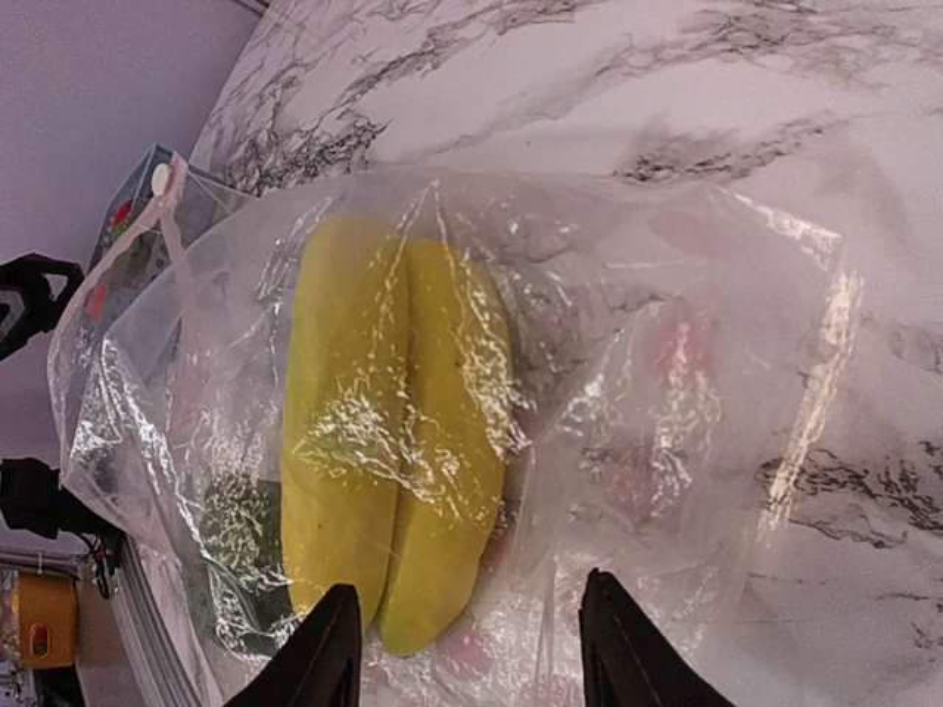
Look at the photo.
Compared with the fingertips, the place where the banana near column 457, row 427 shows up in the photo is higher.
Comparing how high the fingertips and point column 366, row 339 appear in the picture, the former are lower.
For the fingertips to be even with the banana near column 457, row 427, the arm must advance 5.9 centimetres.
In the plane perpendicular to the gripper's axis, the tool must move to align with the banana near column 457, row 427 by 0.1 centimetres left and 0.4 centimetres up.
